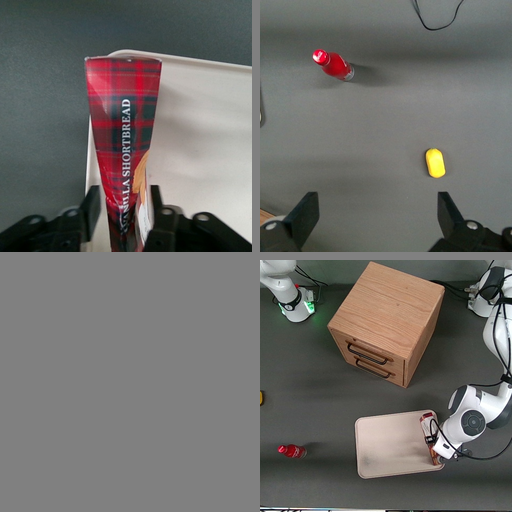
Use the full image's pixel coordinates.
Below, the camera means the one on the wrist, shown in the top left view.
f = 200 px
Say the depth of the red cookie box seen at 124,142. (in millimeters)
99 mm
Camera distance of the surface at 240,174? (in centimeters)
23.5 cm
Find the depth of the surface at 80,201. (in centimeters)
22.5 cm
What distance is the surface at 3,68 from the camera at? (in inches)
7.8 in
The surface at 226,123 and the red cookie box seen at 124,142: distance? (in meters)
0.170 m
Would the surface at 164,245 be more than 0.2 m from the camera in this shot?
nope
